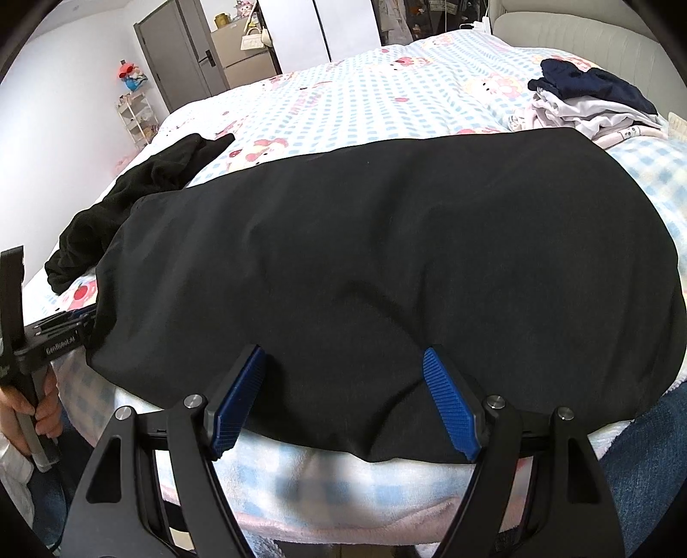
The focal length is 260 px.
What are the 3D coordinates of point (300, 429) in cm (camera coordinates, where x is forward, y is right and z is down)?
(10.8, -1.9, 6.7)

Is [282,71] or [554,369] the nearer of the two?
[554,369]

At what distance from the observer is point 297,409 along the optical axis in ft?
0.360

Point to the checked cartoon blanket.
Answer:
[365,94]

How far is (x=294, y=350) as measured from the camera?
11.9cm

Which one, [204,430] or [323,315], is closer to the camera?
[204,430]

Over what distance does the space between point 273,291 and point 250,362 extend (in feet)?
0.137

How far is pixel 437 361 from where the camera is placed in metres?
0.095

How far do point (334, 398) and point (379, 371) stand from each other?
23 millimetres

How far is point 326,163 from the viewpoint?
0.508 feet

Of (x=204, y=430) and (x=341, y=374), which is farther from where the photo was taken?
(x=341, y=374)

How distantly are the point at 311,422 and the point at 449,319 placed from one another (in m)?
0.078

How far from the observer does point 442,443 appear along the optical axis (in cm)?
9.3

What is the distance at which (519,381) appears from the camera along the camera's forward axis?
0.089 meters

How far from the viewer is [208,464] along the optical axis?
0.155 feet

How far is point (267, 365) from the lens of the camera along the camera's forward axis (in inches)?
4.66

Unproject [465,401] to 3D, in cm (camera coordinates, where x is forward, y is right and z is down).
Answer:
(7.1, 3.8, 3.7)

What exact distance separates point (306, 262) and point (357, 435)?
3.31 inches
